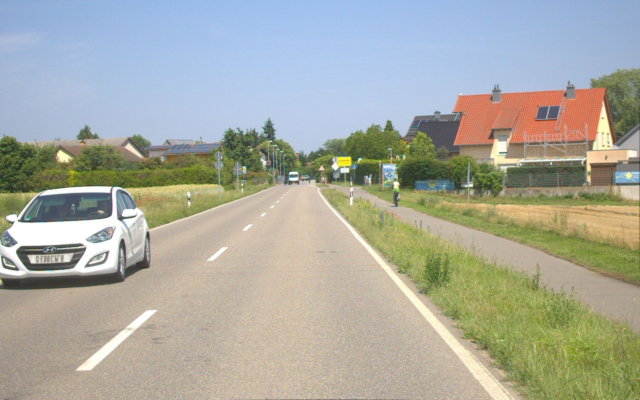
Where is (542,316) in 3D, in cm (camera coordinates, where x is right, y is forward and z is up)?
(228, 1159, -122)

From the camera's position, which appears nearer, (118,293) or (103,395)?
(103,395)

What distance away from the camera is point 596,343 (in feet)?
31.3

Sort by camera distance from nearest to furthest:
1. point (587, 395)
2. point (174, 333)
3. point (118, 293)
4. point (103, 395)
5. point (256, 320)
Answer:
point (587, 395), point (103, 395), point (174, 333), point (256, 320), point (118, 293)

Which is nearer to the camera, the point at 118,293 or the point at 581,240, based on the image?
the point at 118,293

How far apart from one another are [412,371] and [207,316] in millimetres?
3926

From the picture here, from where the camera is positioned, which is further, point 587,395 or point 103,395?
point 103,395

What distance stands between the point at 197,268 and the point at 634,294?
722 centimetres

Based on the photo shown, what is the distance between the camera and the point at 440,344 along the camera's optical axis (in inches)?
405

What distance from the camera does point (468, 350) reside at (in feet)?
32.7

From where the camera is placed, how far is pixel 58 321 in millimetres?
12268

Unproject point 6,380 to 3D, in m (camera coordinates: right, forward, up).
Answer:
(-2.38, 8.72, -1.40)

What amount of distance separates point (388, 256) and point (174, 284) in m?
6.37

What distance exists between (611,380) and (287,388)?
227 cm

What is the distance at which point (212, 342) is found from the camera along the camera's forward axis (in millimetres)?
10489

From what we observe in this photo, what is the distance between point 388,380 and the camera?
28.2ft

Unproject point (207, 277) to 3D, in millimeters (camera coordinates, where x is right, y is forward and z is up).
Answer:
(-1671, 17345, -1224)

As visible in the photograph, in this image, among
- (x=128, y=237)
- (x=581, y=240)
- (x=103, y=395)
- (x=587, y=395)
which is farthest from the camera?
(x=581, y=240)

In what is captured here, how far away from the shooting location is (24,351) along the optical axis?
10.2m

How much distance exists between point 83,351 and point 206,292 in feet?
16.4

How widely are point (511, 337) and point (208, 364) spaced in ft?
8.30

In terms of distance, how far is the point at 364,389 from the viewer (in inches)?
323

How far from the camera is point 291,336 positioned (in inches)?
427
